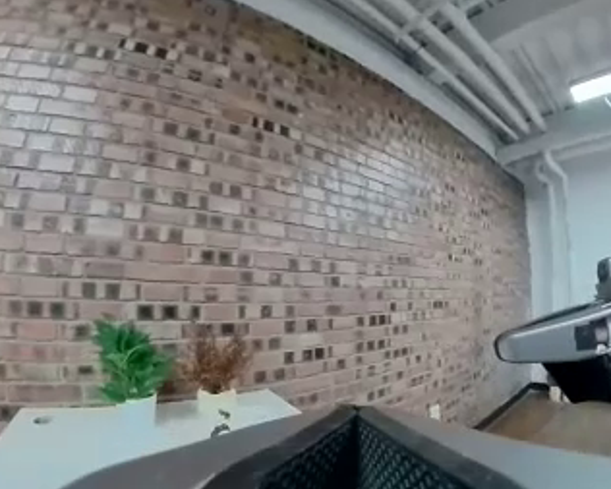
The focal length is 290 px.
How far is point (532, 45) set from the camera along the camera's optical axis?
1.612 m

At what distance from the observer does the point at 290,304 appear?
3.603ft

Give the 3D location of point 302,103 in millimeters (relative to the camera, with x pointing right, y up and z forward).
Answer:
(-24, 627, 1249)

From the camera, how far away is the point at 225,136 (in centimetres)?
104.8

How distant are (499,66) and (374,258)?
4.950 ft

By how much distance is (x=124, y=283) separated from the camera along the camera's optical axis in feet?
2.690

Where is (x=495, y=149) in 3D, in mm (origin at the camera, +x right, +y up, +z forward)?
(1784, 953, 2390)

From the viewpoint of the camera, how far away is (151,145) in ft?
2.980

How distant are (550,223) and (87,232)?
11.282 feet

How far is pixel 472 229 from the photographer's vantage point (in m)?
1.931

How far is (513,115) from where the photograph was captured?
189.6 centimetres

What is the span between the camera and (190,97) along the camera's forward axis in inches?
39.00

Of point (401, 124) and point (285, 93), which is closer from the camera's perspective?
point (285, 93)

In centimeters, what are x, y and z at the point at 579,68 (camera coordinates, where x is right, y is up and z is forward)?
(219.5, 156.3, 162.6)

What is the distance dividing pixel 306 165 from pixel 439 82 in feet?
4.770

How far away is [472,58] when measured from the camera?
1511 millimetres

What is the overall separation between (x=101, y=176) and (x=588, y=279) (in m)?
3.438

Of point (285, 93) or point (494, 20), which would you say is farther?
point (494, 20)

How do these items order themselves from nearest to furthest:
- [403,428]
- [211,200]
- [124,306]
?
[403,428] < [124,306] < [211,200]

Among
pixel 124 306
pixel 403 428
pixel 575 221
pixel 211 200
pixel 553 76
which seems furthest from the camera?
pixel 575 221

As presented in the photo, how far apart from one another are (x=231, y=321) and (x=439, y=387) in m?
1.339

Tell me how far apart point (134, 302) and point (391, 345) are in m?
1.128

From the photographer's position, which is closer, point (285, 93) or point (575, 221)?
point (285, 93)
